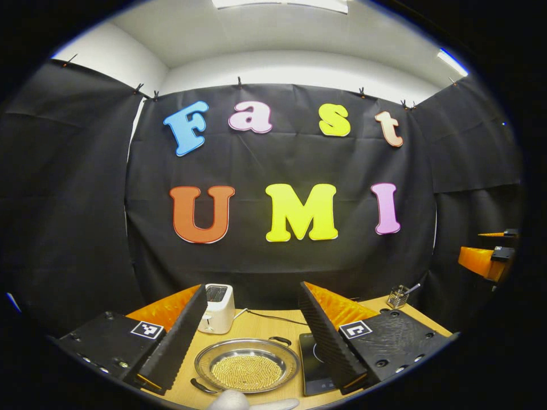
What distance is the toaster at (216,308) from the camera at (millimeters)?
Around 468 millimeters.
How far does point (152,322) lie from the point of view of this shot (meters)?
Around 0.066 meters.
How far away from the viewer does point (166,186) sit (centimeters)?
Around 72.7 centimeters.
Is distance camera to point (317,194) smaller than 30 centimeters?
No.
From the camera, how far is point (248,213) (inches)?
Around 29.4 inches.
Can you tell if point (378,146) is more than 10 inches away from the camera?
Yes.
